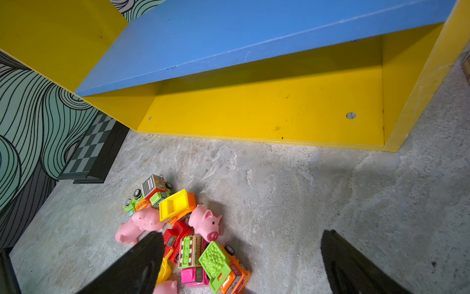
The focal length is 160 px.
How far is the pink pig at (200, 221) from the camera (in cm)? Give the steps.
Real size: about 4.0 cm
Opposite edges: (190, 216), (218, 230)
Apparent size = sqrt((218 - 190)^2 + (230 - 216)^2) = 31 px
Depth = focal length * real size / apparent size = 160 * 4.0 / 31 = 20.6 cm
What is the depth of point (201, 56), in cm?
14.1
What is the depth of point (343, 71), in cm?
21.7
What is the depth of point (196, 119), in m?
0.320
